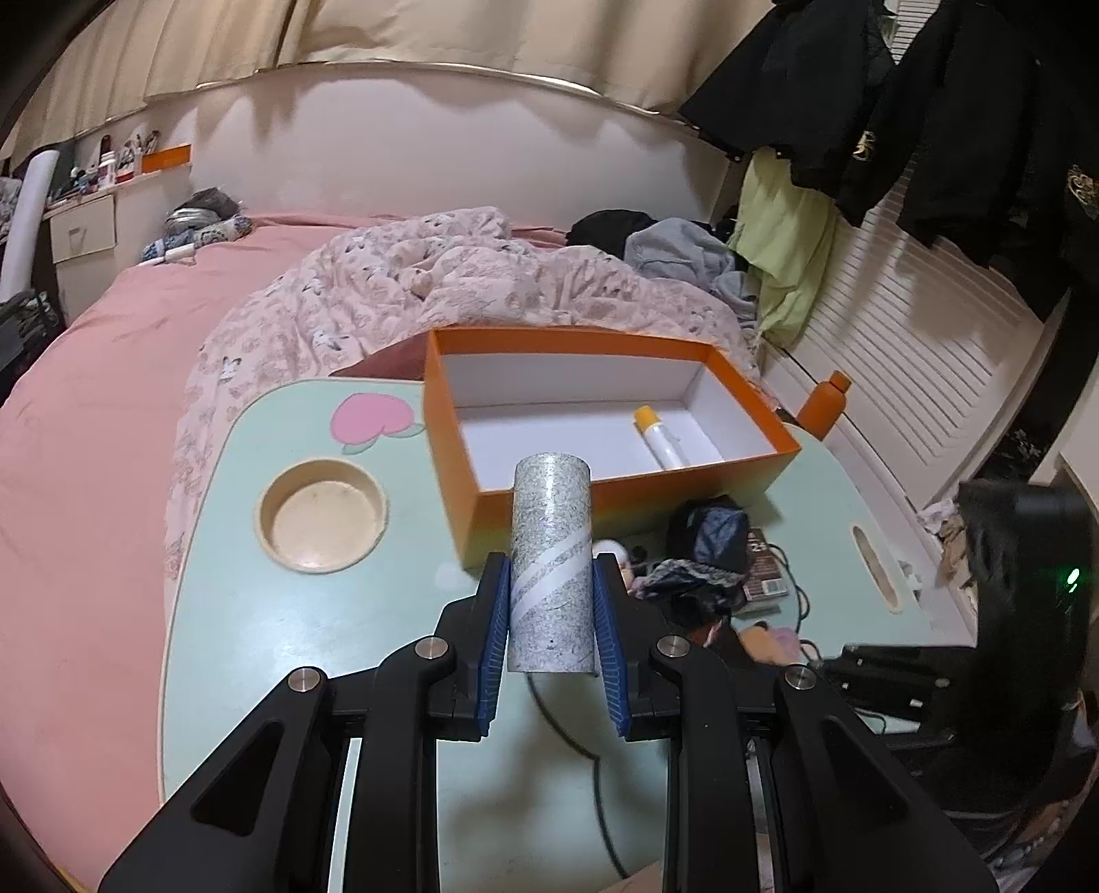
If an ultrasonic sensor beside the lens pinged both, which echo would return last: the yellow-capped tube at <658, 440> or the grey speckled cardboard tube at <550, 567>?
the yellow-capped tube
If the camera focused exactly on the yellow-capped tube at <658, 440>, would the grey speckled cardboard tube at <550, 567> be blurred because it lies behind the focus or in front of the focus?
in front of the focus
